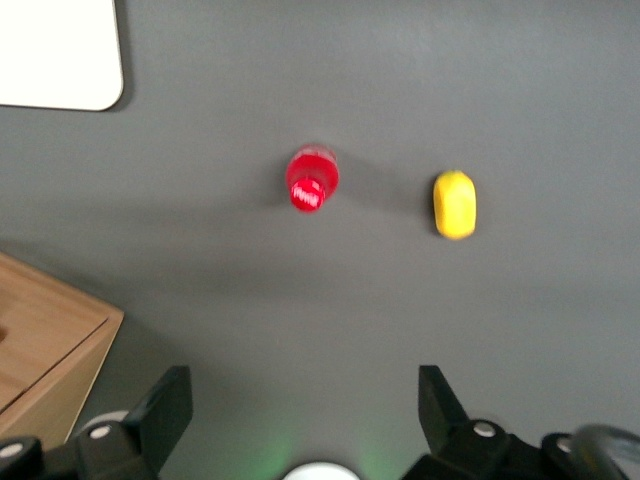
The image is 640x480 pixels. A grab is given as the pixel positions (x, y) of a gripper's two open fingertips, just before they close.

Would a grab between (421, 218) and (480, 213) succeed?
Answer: Yes

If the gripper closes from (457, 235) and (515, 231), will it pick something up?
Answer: No

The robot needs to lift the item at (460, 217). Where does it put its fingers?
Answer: [[425, 222], [475, 178]]

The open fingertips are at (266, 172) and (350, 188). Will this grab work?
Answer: Yes

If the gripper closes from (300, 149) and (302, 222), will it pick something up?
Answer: Yes

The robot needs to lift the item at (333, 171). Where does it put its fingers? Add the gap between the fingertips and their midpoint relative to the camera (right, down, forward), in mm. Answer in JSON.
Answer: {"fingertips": [[275, 181], [340, 182]], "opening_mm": 55, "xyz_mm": [-14, -49, 325]}

